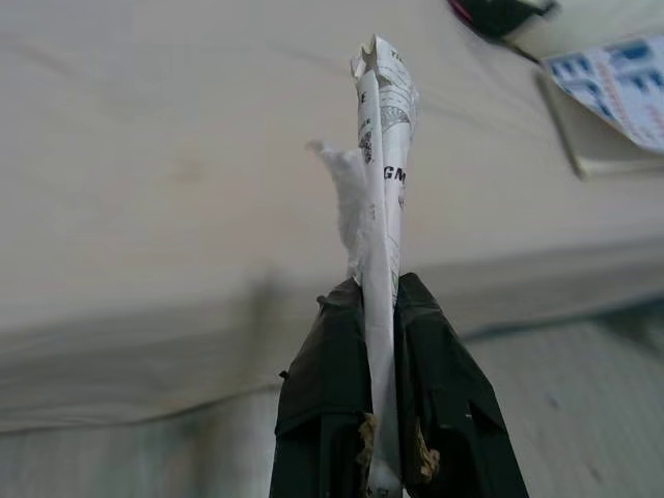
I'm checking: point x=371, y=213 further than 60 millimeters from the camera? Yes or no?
yes
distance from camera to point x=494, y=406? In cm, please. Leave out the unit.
6.6
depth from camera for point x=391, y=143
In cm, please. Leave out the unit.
11.2
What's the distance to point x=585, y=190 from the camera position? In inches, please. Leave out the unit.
17.4
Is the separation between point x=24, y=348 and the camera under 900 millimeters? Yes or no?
yes
